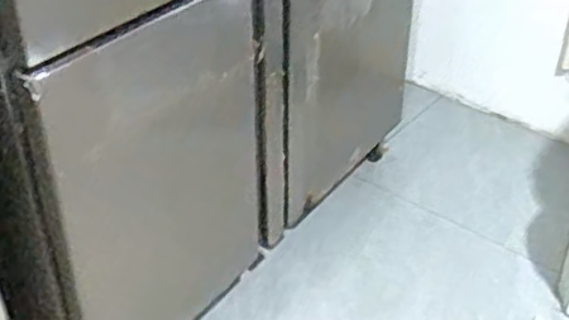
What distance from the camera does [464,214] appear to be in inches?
77.88

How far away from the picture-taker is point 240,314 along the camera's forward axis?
1.857 meters

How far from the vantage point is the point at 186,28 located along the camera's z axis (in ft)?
4.462

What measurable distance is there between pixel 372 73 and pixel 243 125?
1.590ft

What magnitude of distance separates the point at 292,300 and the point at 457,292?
0.392m

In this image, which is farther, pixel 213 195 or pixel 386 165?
pixel 386 165

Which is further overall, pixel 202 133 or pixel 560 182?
pixel 560 182

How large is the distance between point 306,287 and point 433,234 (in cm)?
36.2

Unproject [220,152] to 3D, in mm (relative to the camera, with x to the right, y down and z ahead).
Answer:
(-123, -15, 1487)

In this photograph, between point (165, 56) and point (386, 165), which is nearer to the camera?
point (165, 56)

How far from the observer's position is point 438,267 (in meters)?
1.856

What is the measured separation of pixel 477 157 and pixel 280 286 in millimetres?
688

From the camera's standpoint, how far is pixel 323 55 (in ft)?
5.275

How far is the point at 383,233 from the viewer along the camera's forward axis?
77.99 inches

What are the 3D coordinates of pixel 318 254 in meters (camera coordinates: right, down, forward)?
(0.086, 0.241, 1.944)

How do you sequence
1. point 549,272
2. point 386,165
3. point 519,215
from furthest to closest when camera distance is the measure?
1. point 386,165
2. point 519,215
3. point 549,272

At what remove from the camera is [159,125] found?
1447mm

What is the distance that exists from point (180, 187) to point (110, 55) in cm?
30.2

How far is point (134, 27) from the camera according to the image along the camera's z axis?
45.75 inches

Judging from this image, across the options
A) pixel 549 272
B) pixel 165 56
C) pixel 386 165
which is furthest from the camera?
pixel 386 165

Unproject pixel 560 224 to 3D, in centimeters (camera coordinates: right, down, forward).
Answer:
(68.3, 16.1, 183.6)

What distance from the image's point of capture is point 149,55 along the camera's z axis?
138.3 centimetres

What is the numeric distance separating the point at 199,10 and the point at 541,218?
1.059 meters
